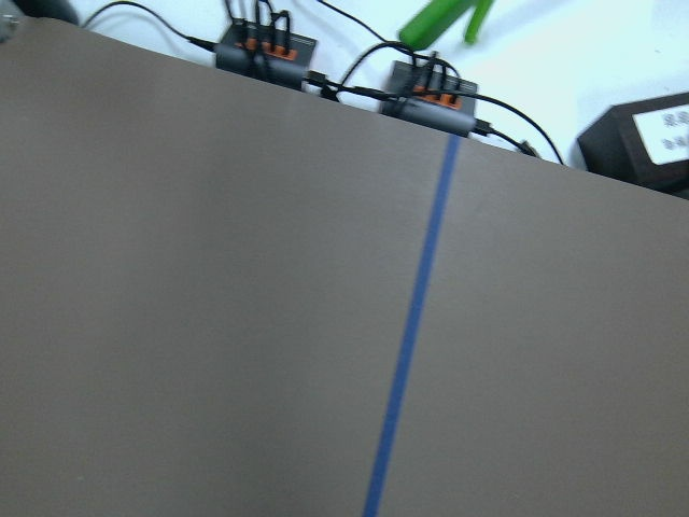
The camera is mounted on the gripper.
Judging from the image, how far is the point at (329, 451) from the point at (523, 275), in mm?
Roughly 203 mm.
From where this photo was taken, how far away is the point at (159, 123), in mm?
Depth: 412 mm.
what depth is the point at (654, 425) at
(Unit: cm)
Estimated at 37.5 cm.
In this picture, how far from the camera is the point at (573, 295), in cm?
39.5 cm from the camera.
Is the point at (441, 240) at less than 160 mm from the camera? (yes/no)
No
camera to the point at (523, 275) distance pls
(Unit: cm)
It's 39.7 cm away.
